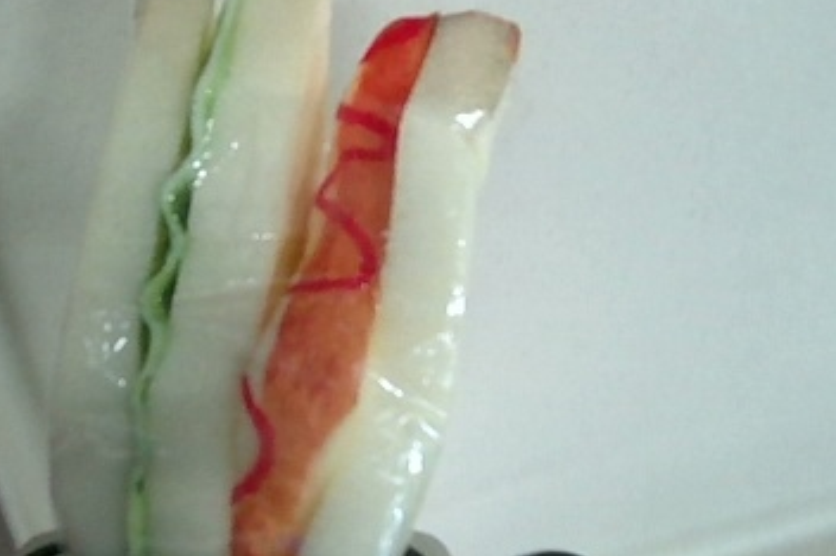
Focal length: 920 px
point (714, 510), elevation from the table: 0 millimetres.
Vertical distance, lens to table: 171 millimetres.
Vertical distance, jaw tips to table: 44 millimetres.
